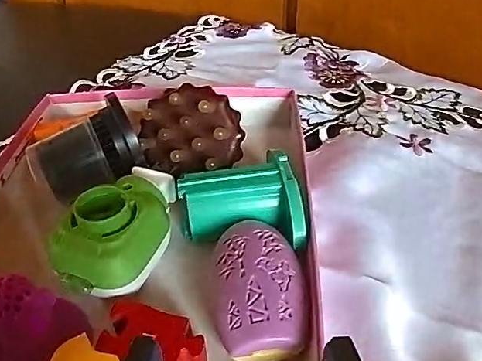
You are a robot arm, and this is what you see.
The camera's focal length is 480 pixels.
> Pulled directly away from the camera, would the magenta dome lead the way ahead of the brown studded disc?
no
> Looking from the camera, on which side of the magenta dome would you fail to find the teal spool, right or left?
left
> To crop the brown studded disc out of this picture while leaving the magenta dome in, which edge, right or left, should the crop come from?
right
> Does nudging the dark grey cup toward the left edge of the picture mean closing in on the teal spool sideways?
no
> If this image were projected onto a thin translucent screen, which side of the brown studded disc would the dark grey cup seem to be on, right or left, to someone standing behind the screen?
right
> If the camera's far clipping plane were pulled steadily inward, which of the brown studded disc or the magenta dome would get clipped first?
the brown studded disc
